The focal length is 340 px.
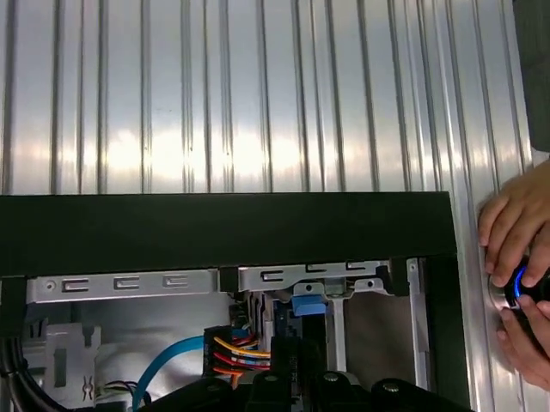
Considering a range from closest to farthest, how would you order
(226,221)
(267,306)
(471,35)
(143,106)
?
1. (226,221)
2. (267,306)
3. (143,106)
4. (471,35)

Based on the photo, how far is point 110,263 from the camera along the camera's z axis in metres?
0.153

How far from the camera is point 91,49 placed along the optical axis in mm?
332

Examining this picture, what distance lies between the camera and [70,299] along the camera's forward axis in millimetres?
152

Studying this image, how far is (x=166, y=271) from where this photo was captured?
0.161 meters

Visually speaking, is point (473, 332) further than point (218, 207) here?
Yes

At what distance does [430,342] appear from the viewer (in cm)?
18.1

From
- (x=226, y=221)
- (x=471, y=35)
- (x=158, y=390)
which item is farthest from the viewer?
(x=471, y=35)

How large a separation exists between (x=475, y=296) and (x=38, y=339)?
43.2 cm

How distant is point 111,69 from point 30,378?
27.8 centimetres

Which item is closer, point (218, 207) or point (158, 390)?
point (218, 207)

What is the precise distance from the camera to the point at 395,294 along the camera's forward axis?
183 mm

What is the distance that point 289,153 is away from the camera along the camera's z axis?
361 mm

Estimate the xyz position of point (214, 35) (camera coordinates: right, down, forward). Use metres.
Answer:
(-0.065, -0.185, 0.358)

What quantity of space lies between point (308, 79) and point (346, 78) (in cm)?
4.5

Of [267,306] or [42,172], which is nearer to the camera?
[267,306]

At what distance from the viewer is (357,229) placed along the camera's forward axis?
6.97 inches

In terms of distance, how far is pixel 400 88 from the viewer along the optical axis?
0.396m

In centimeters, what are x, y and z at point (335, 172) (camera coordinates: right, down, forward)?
(6.5, -4.0, 37.0)

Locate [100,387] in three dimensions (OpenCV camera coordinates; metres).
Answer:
(-0.139, 0.141, 0.266)

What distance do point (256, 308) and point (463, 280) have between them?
270 mm

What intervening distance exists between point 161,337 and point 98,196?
0.204 metres

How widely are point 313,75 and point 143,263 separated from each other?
0.982 ft
